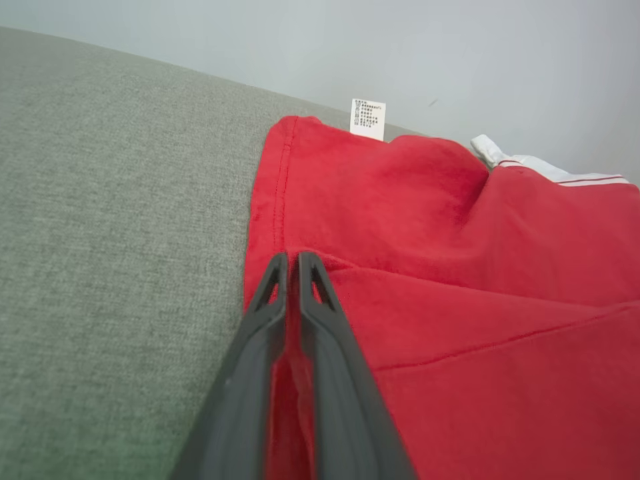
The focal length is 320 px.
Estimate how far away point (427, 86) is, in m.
0.475
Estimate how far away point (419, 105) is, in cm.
49.3
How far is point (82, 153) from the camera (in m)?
0.153
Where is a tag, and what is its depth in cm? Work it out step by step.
Position in the image: (367, 111)
Edges: (350, 117), (384, 121)
Span in pixels = sqrt((384 - 350)^2 + (121 - 117)^2) = 34 px
Actual span: about 2.4 cm
Depth = focal length * actual span / span in pixels = 320 * 2.4 / 34 = 22.6 cm
